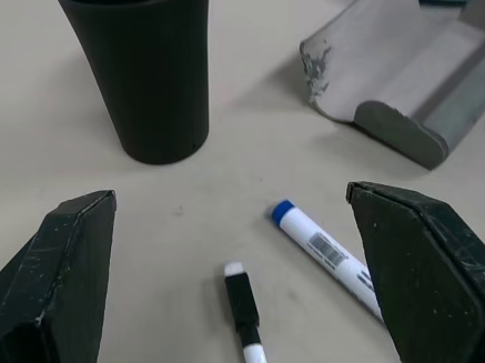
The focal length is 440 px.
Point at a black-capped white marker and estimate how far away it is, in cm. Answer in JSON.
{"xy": [241, 300], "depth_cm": 18.6}
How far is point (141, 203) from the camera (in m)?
0.239
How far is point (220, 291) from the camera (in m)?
0.200
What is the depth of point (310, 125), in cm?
26.7
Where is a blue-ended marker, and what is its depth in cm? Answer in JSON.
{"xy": [311, 237], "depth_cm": 20.1}
